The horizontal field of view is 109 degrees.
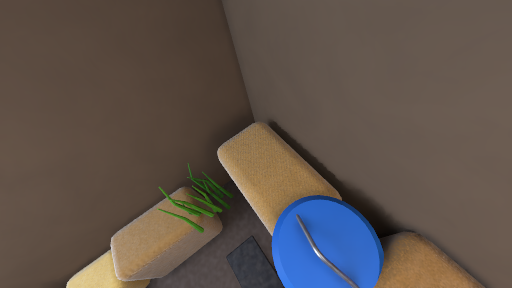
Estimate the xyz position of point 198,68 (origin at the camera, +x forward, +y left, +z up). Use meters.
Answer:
(1.112, 0.346, 0.454)

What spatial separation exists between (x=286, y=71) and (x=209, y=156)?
3.689 feet

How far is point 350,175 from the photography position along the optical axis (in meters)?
0.91

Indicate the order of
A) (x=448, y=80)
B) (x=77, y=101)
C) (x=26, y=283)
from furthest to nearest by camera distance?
(x=26, y=283)
(x=77, y=101)
(x=448, y=80)

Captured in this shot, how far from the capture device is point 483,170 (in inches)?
16.70

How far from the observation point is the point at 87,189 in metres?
1.20

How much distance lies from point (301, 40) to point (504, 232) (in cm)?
77.5

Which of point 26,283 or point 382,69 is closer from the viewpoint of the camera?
point 382,69

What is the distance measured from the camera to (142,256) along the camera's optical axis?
53.63 inches

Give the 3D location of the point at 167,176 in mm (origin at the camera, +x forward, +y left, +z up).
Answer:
(1550, 743, -273)

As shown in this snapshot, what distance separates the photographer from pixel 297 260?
734mm

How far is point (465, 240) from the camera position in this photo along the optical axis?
577 millimetres

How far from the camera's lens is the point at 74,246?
4.733ft

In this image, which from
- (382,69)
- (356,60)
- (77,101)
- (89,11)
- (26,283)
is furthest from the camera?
(26,283)

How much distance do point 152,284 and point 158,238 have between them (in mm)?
774

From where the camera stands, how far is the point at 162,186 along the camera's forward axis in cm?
159.3

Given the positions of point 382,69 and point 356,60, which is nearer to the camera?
point 382,69

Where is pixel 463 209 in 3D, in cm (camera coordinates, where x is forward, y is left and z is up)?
(52.1, -58.5, -18.5)

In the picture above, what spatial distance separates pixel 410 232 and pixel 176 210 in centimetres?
149.1

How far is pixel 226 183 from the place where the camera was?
2209mm

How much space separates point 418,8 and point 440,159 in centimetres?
37.7

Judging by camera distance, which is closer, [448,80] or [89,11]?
[448,80]

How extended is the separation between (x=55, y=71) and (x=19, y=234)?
1101 mm
